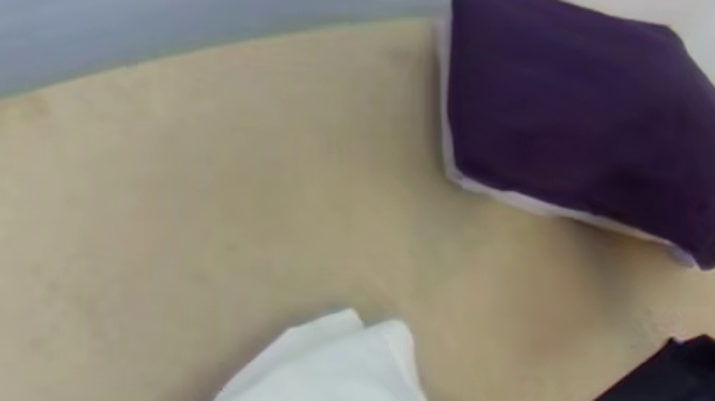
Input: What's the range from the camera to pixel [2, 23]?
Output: ~16.4 inches.
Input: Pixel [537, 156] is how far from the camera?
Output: ~16.0 inches.
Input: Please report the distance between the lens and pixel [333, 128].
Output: ~17.2 inches.
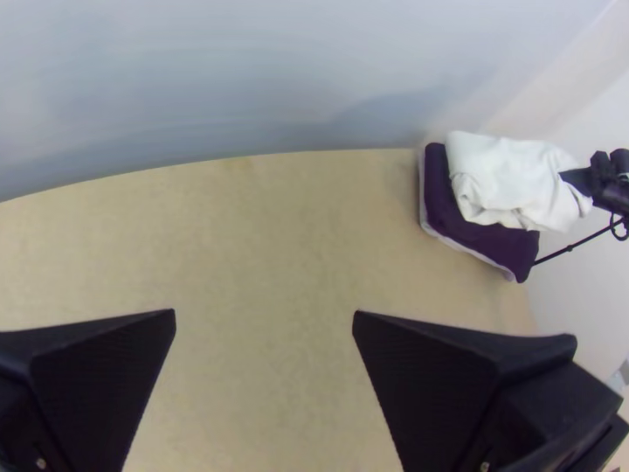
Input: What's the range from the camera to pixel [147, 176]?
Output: ~12.6 inches.
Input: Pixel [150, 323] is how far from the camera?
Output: ~3.1 inches.
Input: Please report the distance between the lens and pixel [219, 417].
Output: ~10.2 inches.
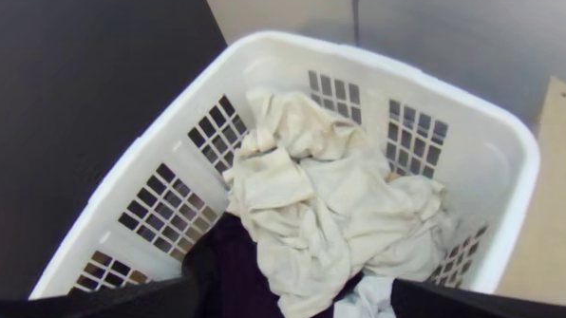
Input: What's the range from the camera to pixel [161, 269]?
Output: ~18.2 inches.
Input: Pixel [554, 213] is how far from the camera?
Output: ~8.9 inches.
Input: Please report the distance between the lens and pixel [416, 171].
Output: ~16.5 inches.
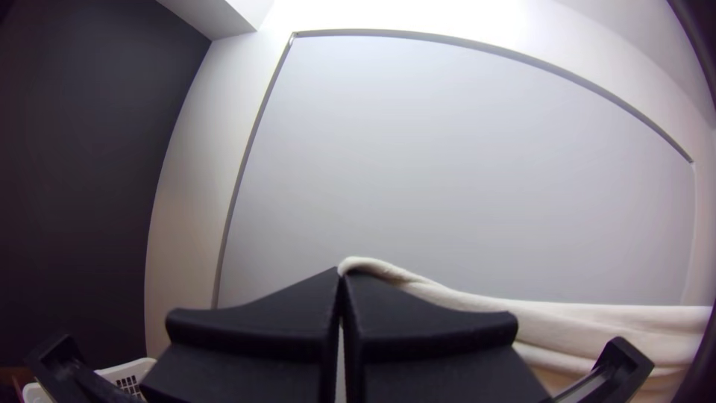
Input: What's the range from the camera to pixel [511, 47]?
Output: ~22.2 inches.
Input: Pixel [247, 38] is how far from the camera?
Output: ~39.0 inches.
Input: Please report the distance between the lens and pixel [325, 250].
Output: ~28.0 inches.
